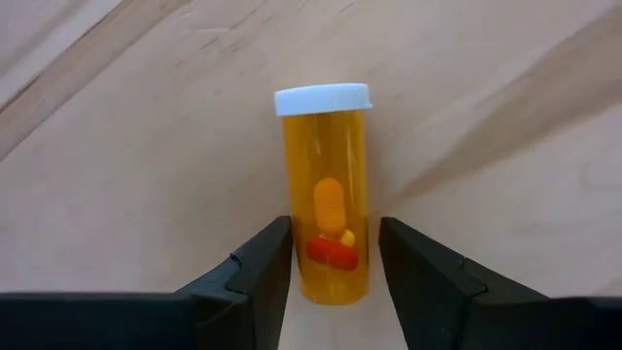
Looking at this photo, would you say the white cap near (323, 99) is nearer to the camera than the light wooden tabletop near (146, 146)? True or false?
true

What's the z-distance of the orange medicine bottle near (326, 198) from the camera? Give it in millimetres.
approx. 92 millimetres

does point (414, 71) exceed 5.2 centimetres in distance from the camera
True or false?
true

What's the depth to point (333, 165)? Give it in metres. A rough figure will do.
approx. 0.09 metres

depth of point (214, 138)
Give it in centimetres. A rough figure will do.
approx. 11 centimetres

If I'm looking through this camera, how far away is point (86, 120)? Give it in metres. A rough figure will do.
approx. 0.11 metres

